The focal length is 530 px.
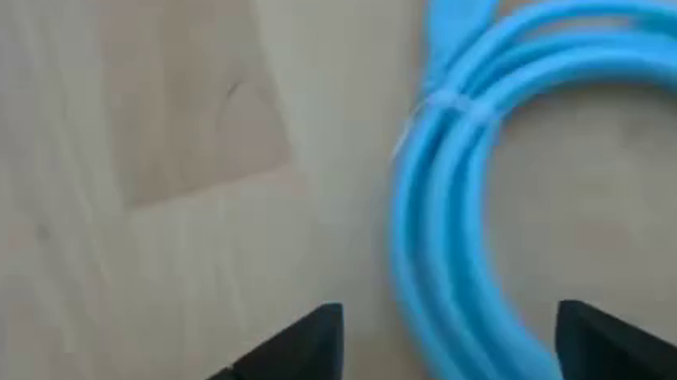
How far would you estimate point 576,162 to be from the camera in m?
0.142

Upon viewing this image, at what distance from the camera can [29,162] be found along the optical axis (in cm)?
15.5

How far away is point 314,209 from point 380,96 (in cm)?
3.8

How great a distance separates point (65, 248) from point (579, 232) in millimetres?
139

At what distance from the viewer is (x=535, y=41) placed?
0.139 m

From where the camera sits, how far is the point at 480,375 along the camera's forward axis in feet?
0.395

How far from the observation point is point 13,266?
14.6cm

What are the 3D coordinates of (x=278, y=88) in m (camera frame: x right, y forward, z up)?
(-0.017, 0.156, 0.029)

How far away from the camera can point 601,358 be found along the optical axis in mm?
79

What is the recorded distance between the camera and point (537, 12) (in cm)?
13.9

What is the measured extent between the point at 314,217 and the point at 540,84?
0.071 meters

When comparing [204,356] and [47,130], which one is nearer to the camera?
[204,356]

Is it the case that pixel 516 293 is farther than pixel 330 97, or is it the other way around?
pixel 330 97

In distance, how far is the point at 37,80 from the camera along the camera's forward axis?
0.534ft

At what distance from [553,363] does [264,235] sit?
0.082 m

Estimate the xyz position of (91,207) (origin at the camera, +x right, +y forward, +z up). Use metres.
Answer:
(-0.067, 0.150, -0.005)

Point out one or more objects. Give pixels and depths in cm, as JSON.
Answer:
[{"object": "blue coil", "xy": [639, 277], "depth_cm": 13.1}]
